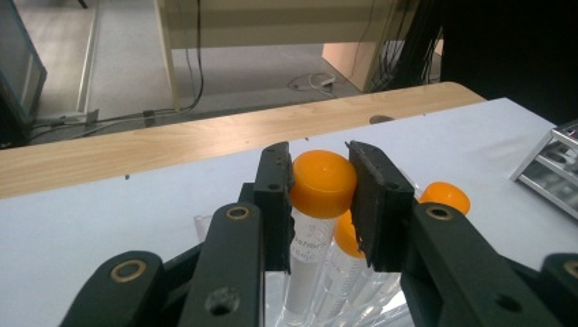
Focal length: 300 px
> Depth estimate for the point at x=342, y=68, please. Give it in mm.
Approximately 2062 millimeters.
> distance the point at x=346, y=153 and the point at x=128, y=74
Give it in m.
Approximately 1.859 meters.
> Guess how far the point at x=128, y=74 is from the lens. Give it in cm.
Approximately 179.6 centimeters.
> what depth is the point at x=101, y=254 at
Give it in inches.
Approximately 8.9 inches.
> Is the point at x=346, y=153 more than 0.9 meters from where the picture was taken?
No.
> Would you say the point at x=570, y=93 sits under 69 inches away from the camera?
Yes.
